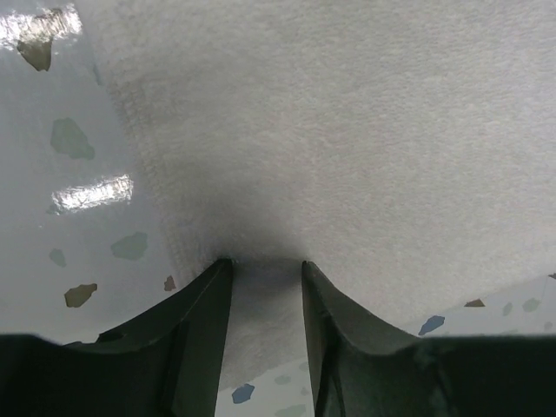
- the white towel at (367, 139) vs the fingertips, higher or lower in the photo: higher
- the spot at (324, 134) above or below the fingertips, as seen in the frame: above
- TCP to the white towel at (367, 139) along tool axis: 3.9 cm
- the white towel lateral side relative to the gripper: right
